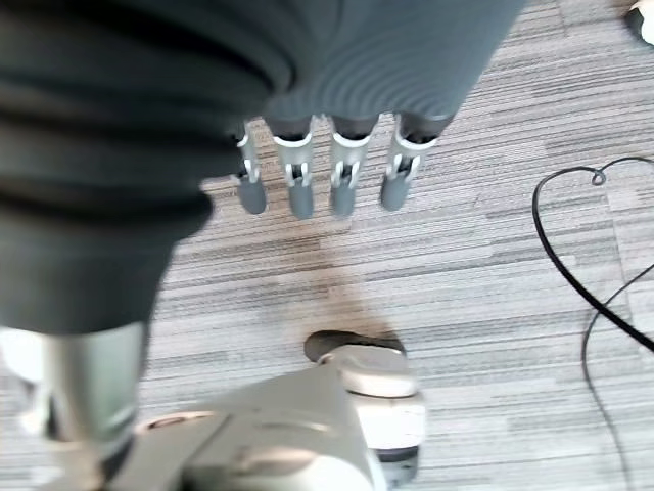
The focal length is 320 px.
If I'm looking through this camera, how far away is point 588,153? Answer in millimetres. I'd say 528 mm.
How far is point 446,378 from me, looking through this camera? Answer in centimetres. That's 57.0 cm.
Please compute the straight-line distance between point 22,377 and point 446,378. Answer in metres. ~0.608 m
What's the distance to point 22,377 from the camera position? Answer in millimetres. 76 mm from the camera.
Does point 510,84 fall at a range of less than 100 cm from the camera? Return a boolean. true
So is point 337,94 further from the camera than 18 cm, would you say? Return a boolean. false
